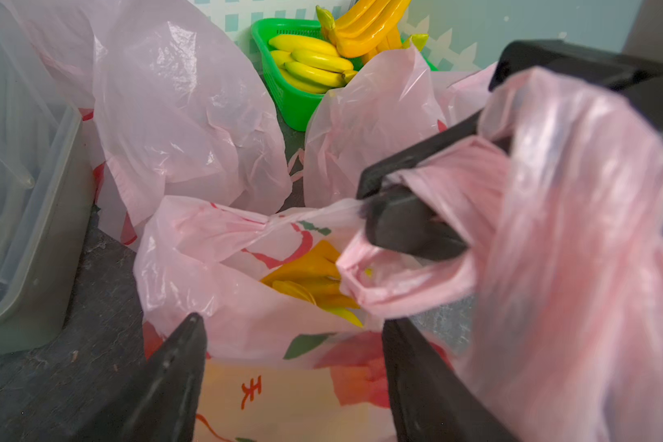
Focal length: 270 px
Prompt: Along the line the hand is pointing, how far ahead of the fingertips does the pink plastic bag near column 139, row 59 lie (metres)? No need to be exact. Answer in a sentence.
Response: Measured along the approach axis, the fingertips are short of the pink plastic bag near column 139, row 59 by 0.18 m.

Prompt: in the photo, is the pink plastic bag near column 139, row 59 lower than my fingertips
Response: No.

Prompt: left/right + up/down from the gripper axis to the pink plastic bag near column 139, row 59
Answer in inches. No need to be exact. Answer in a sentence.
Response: To center the pink plastic bag near column 139, row 59 on the tool axis, the gripper moves 5 in to the left and 3 in up.

